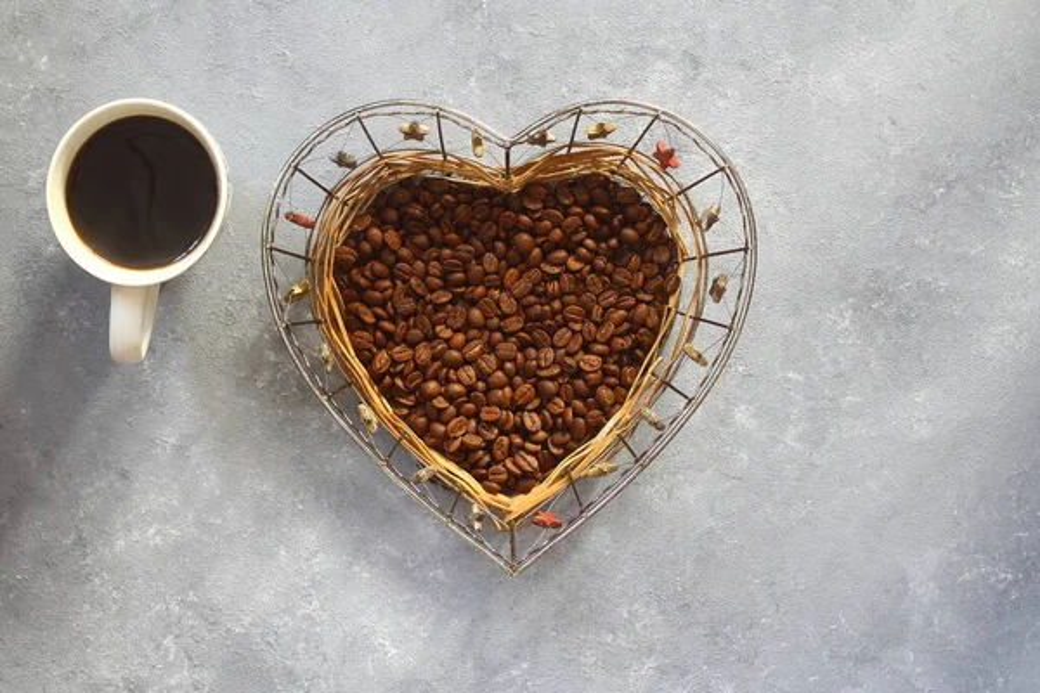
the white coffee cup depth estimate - 77.1 centimeters
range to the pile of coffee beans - 83.6 centimeters
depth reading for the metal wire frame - 79.7 centimeters
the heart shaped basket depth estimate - 83.4 centimeters
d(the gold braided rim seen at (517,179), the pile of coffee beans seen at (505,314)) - 6.5 centimeters
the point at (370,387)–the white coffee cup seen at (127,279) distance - 12.1 centimeters
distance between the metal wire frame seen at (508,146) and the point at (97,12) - 21.0 centimeters
